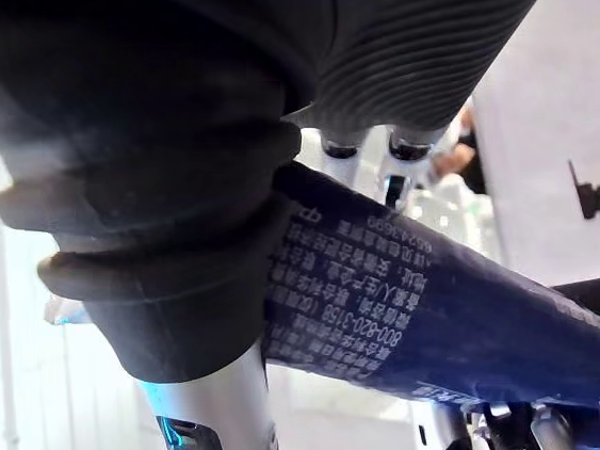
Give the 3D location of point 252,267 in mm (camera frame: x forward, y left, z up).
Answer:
(64, 10, -8)

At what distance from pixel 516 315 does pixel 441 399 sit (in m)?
0.037

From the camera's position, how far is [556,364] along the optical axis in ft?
0.341

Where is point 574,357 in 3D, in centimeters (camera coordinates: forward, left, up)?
(10.8, -9.9, -4.8)

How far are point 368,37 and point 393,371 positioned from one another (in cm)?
8.7

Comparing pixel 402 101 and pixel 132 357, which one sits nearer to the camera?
pixel 132 357

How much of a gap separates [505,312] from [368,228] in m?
0.053

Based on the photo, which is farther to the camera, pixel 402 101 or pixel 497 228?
pixel 497 228

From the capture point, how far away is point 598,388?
0.364 ft

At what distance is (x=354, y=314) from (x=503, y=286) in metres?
0.052

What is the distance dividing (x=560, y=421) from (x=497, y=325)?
64 mm

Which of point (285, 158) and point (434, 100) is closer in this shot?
point (285, 158)

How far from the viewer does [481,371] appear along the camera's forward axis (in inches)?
3.75

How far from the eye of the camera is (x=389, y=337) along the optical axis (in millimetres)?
87

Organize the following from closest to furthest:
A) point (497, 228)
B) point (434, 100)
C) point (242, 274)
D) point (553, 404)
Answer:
1. point (242, 274)
2. point (434, 100)
3. point (553, 404)
4. point (497, 228)

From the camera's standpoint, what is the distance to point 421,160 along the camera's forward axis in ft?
0.406

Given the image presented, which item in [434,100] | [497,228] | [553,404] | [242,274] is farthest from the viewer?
[497,228]

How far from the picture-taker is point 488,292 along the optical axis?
0.095 meters

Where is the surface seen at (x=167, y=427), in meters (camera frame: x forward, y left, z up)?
(0.070, 0.030, -0.046)

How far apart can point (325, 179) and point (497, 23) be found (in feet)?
0.162

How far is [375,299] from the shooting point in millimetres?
84

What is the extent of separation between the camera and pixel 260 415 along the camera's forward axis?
76mm

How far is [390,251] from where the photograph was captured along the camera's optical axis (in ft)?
0.280
